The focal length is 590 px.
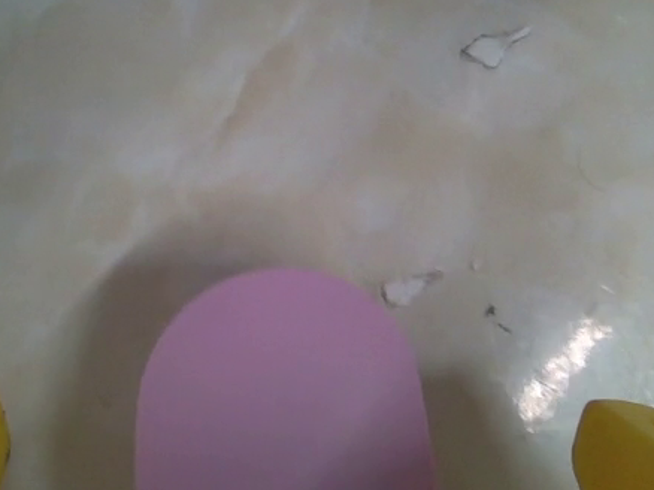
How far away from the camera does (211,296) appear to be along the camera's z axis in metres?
0.08

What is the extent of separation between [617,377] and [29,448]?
10.7 cm

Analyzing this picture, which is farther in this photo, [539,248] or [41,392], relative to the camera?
[539,248]

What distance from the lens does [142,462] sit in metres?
0.07

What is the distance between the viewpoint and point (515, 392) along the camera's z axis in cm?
11.3

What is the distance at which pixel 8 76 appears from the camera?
0.10 metres

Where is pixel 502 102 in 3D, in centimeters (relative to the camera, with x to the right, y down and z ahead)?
(3.5, -2.9, 11.9)

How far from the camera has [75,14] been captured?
0.340 feet

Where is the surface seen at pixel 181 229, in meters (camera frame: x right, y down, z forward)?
(-0.026, -0.003, 0.104)

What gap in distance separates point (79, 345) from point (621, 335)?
101 millimetres

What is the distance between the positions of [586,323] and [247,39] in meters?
0.09

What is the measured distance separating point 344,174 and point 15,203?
5.9 cm

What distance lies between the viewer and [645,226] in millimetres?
122

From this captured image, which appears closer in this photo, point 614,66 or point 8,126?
point 8,126

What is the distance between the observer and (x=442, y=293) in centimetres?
11.2

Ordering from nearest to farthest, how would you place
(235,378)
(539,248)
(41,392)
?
(235,378), (41,392), (539,248)

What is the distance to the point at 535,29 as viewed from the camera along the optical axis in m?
0.12

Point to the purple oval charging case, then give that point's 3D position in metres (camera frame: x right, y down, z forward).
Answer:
[285, 430], at (-0.005, 0.022, 0.072)
